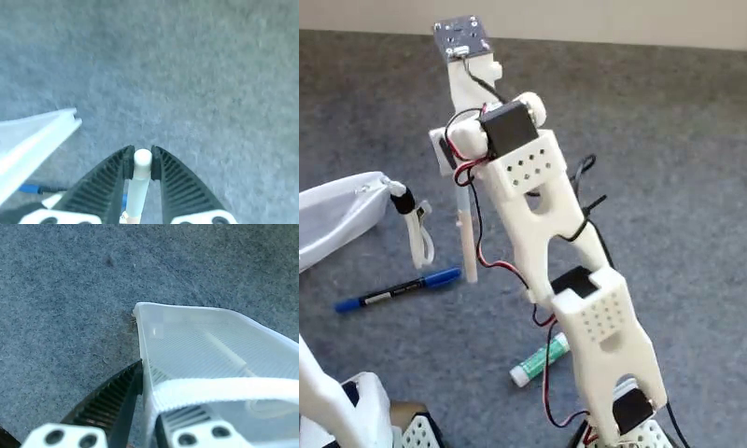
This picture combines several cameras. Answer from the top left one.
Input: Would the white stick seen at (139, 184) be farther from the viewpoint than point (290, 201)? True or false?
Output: False.
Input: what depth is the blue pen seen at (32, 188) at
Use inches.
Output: 10
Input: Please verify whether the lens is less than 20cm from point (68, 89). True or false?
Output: False.
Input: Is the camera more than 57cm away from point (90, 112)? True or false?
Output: False.
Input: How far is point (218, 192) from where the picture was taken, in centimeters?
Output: 24
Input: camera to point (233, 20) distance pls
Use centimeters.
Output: 26
